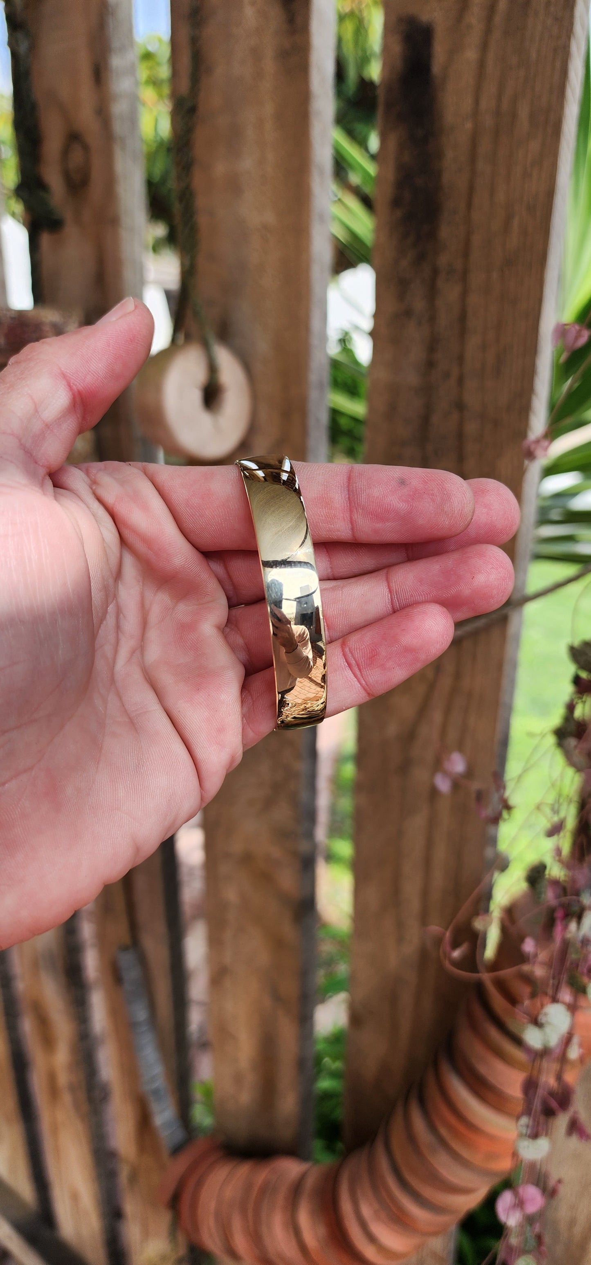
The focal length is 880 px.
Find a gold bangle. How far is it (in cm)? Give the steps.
Position in the image: (287, 588)
Opposite edges: (270, 457), (308, 723)
Span in the image = sqrt((308 - 270)^2 + (723 - 457)^2) = 269 px
Physical span: about 7.0 cm
Depth = focal length * physical span / span in the image = 880 * 7.0 / 269 = 22.9 cm
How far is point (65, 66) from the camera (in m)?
0.30
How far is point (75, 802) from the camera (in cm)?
23.8
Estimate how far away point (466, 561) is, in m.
0.24
